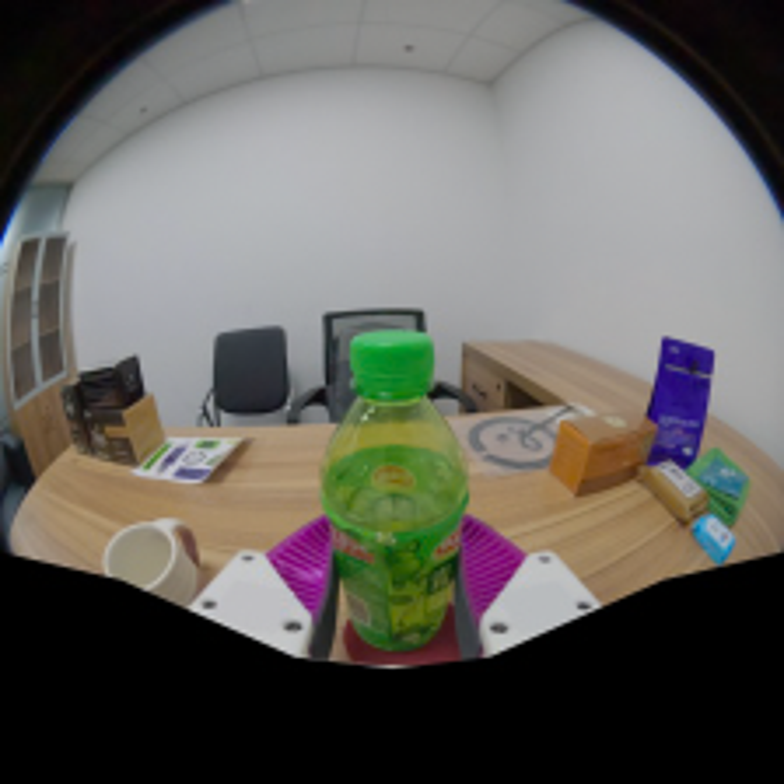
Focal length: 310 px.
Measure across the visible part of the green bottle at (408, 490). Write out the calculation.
Real size ~ 4.7 cm
Edges: (323, 490), (467, 490)
Apparent size = 467 - 323 = 144 px
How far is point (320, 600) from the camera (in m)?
0.075
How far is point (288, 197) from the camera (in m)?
1.250
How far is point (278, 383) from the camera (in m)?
1.285
